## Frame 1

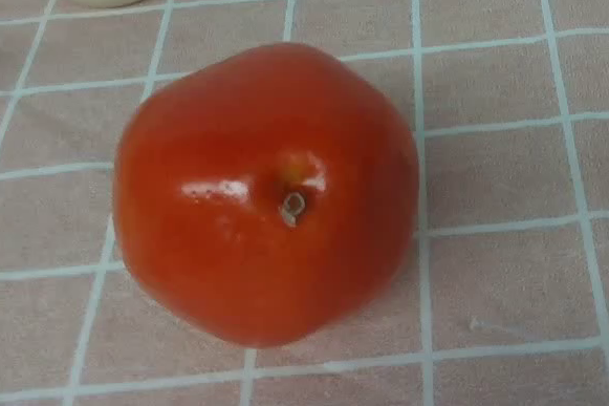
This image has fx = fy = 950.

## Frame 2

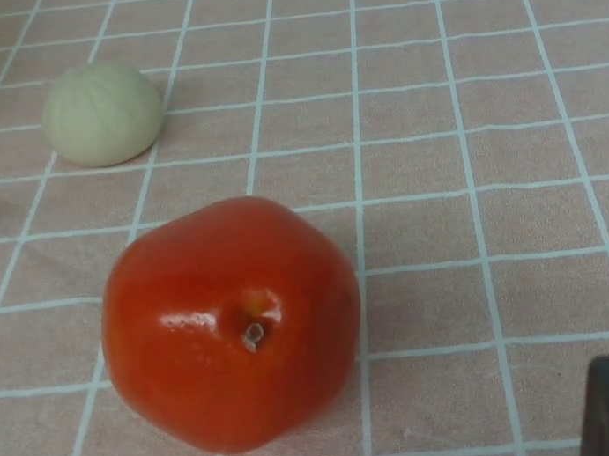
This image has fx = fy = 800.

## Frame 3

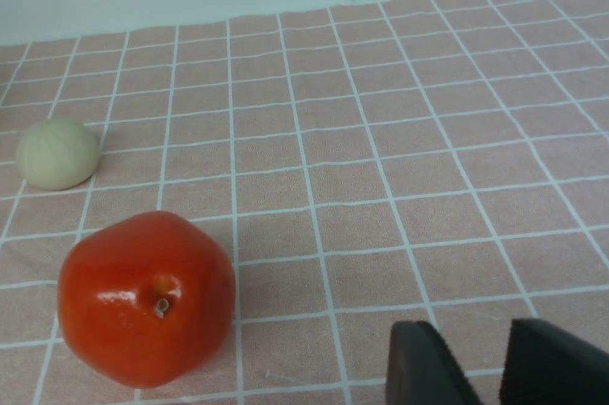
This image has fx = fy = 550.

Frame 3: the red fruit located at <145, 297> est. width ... 3.1 inches
